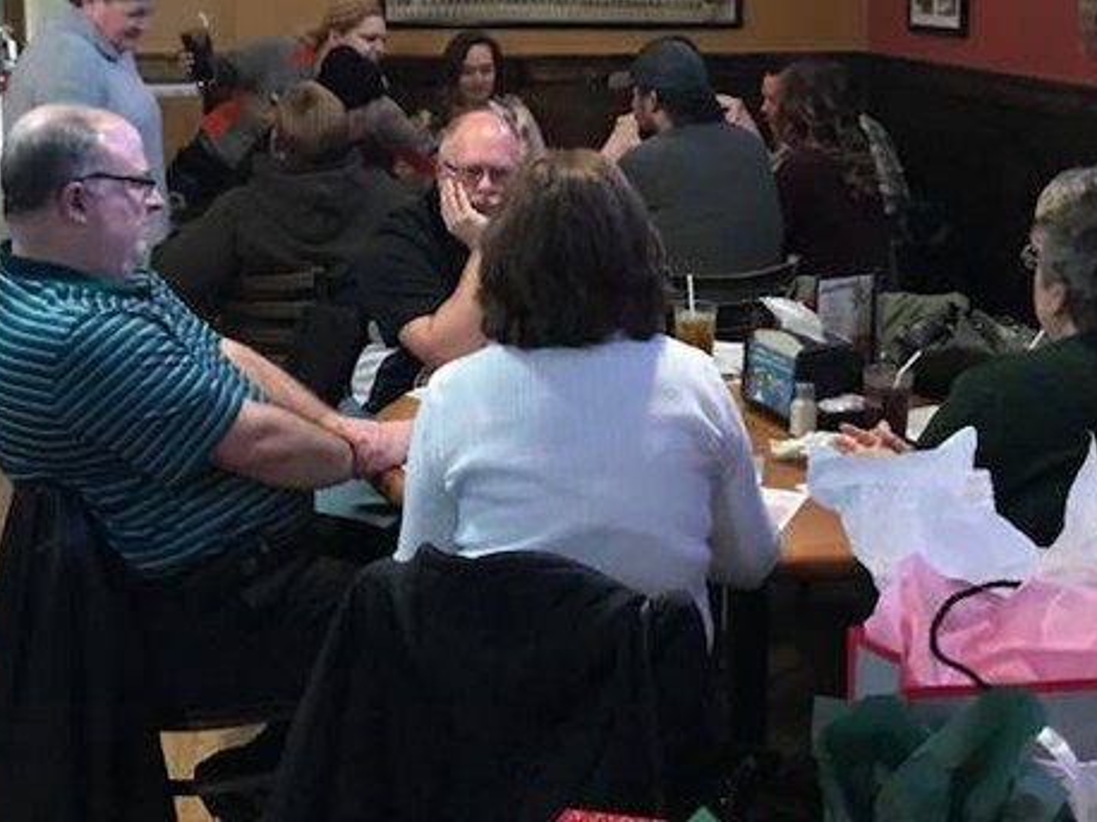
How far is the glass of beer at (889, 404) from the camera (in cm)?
288.9
